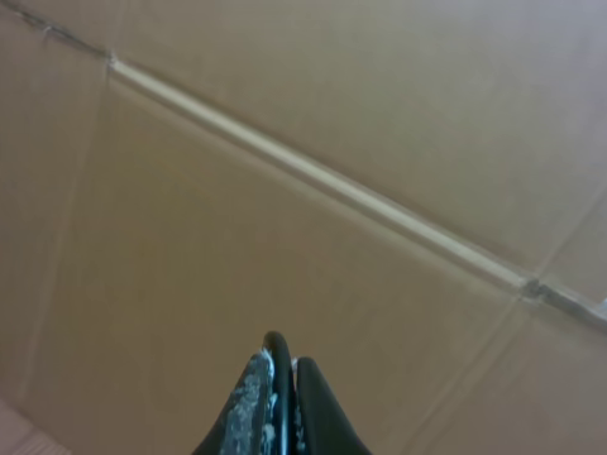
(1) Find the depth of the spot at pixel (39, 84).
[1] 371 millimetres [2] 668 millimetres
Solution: [1]
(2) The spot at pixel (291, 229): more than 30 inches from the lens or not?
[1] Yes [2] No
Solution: [2]
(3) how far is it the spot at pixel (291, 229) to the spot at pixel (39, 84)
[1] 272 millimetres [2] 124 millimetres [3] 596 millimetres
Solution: [1]
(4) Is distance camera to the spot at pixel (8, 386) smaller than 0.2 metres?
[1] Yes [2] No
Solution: [2]
